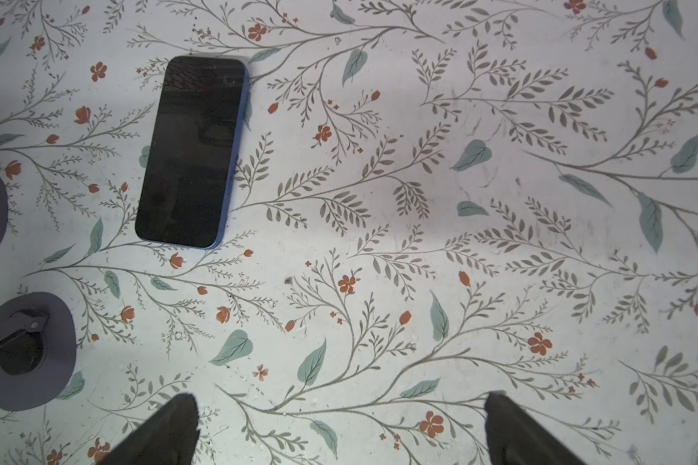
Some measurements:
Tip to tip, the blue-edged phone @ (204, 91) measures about 14.5 cm.
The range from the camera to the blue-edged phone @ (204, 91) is 24.8 cm.
